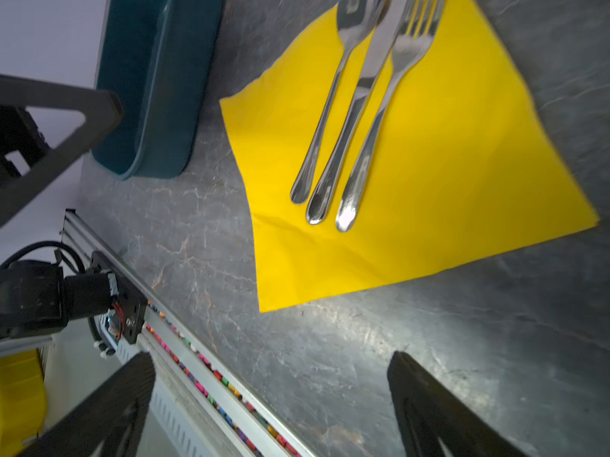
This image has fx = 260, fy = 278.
Out of the spoon @ (354, 31) and the yellow paper napkin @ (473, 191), which is closer to the end effector?
The yellow paper napkin
Out of the fork and the dark teal tray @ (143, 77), which is closer to the end effector?
The fork
Relative to where the hand is now, is the knife left or right?
Right
